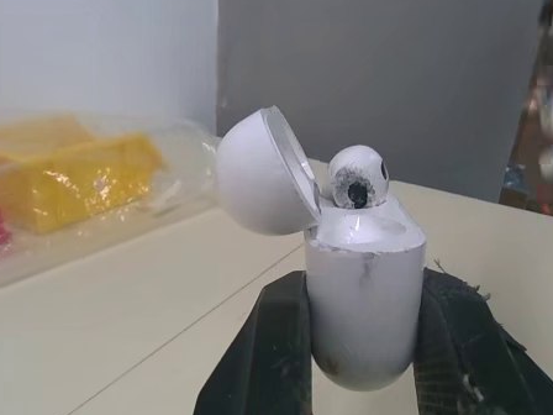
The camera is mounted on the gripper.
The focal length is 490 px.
Which direction, right or left from the camera's perspective, does the earbud located at (357, 169) travel if someone pushes it directly away from the lid?
=> right
Seen from in front of a backlit sign showing this photo, does the lid appear to the right or left of the earbud located at (357, 169)?
=> left
